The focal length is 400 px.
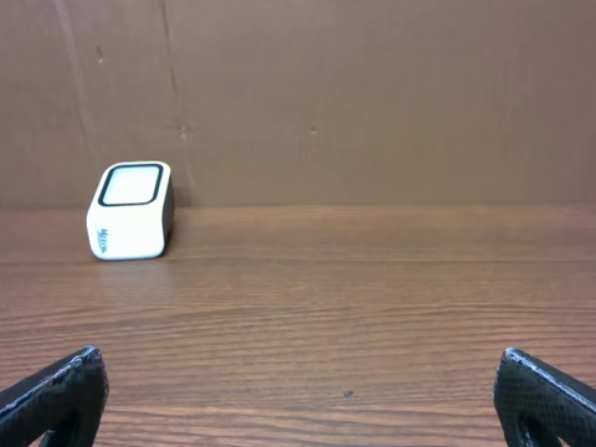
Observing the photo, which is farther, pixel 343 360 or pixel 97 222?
pixel 97 222

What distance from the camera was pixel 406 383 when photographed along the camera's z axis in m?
0.32

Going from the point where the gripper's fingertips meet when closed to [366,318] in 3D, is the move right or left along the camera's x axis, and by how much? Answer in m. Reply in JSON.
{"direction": "right", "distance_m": 0.067}

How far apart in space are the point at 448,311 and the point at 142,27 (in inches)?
20.55

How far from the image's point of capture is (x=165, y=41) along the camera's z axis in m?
0.55

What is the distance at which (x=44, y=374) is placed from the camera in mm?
76

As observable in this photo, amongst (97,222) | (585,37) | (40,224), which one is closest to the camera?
(97,222)

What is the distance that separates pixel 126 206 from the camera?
0.49m

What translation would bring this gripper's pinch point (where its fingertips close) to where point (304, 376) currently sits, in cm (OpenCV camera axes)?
(0.6, 9.0, 23.3)

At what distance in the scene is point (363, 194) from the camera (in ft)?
2.09

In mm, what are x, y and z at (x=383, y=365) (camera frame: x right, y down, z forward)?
(71, 119, 337)

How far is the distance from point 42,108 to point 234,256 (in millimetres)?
373

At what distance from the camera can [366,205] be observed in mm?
638

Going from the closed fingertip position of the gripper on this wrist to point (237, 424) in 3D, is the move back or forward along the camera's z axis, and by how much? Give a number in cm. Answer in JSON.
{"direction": "forward", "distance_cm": 19.5}

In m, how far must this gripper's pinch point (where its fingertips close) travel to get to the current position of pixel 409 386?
0.26

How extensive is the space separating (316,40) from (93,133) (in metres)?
0.36

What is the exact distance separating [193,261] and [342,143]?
0.28m

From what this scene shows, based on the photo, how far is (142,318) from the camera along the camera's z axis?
1.303ft

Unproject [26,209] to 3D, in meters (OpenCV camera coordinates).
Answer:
(-0.443, -0.023, 0.653)

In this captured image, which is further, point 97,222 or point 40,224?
point 40,224

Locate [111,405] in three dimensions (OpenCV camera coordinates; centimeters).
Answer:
(-14.2, 13.9, 30.5)

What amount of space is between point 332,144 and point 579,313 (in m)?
0.37

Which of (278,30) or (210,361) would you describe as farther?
(278,30)

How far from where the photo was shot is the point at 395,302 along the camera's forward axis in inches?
16.28

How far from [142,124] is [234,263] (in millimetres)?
272

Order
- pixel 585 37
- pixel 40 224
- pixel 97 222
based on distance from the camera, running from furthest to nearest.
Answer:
1. pixel 40 224
2. pixel 585 37
3. pixel 97 222

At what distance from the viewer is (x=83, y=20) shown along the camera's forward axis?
536mm
